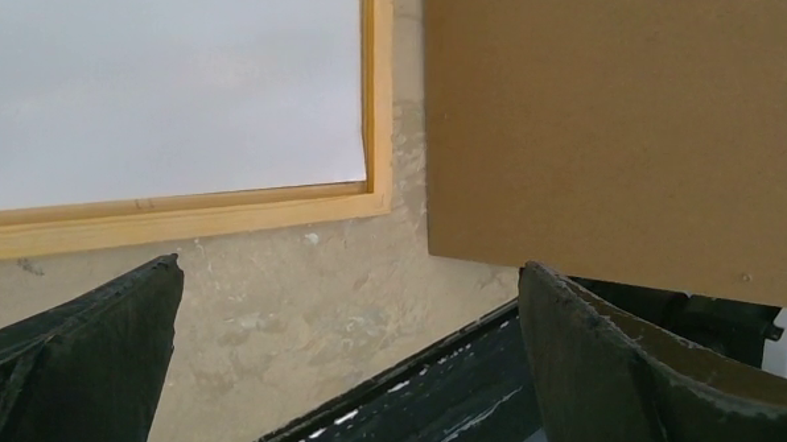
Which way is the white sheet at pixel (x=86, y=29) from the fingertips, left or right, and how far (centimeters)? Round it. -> Left: 13 cm
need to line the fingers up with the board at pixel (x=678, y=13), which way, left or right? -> Right
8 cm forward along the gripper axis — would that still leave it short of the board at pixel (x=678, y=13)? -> Yes
